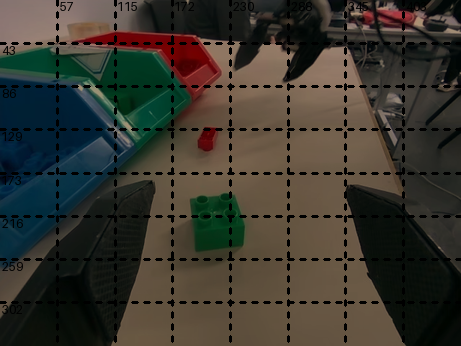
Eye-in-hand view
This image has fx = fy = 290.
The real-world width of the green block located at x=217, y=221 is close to 3.1 cm.
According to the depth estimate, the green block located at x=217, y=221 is 18.0 cm from the camera.
